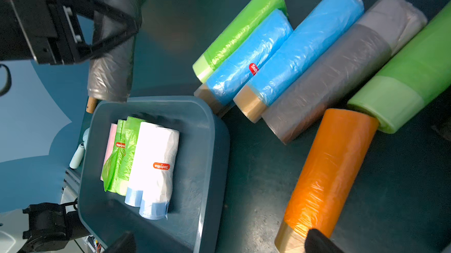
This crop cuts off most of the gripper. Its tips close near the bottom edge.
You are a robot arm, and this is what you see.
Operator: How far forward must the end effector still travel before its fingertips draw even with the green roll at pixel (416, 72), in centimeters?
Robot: Measured along the approach axis, the fingertips are short of the green roll at pixel (416, 72) by 8.6 centimeters.
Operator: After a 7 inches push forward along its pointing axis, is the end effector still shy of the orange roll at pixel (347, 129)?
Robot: no
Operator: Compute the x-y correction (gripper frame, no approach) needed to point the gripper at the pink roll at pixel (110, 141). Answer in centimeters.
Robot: To line the gripper up with the pink roll at pixel (110, 141) in its own frame, it should move 24.1 centimeters to the left and 8.0 centimeters down.
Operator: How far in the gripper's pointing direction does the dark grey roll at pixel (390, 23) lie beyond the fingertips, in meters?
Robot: For the fingertips to be even with the dark grey roll at pixel (390, 23), the arm must advance 0.117 meters.
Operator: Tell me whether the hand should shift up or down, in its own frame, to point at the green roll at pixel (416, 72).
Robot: To aim directly at the green roll at pixel (416, 72), the end effector must shift, in its own frame, up.
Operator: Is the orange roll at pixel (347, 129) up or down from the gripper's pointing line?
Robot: In the gripper's own frame, the vertical direction toward the orange roll at pixel (347, 129) is up.
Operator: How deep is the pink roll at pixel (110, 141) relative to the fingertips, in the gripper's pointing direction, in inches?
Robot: Only counting the approach direction, the pink roll at pixel (110, 141) is forward of the fingertip plane by 11.8 inches.
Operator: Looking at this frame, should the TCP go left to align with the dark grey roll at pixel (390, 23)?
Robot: no
